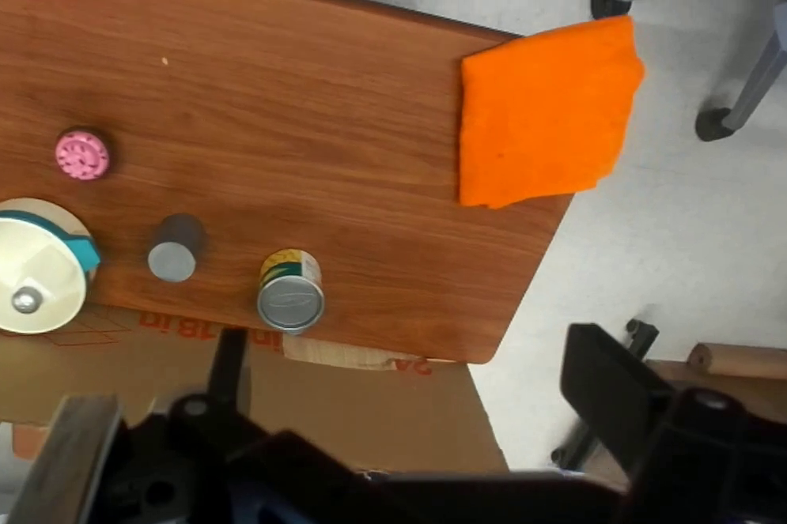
Before the grasp: does the towel fit within a 30 cm grip aperture? Yes or no?
=> Yes
